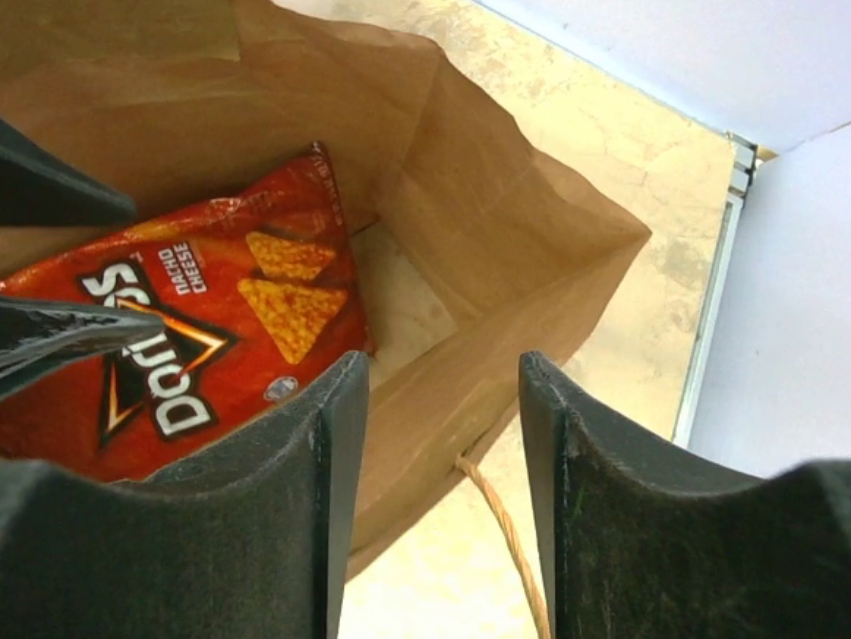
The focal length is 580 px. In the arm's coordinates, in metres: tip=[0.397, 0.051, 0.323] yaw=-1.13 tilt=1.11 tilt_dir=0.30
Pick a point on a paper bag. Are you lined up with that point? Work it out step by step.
Paper bag: at (172, 84)
Where the gripper would land if lowered straight down: (337, 396)
Error right in the picture ≈ -0.095 m
Error up in the picture ≈ 0.133 m
Picture right, in the arm's axes = (cos(yaw), sin(yaw)) = (cos(-1.13), sin(-1.13)) = (0.427, -0.904)
Picture up, in the arm's axes = (-sin(yaw), cos(yaw)) = (0.904, 0.427)
Move = error right × picture right + error up × picture up = -0.095 × (0.427, -0.904) + 0.133 × (0.904, 0.427) = (0.080, 0.143) m
Goal = tip + move = (0.397, 0.051) + (0.080, 0.143) = (0.477, 0.194) m
Length of the move = √(0.080² + 0.143²) = 0.164 m
Lined up (within 0.02 m)? 0.164 ≥ 0.02, so no
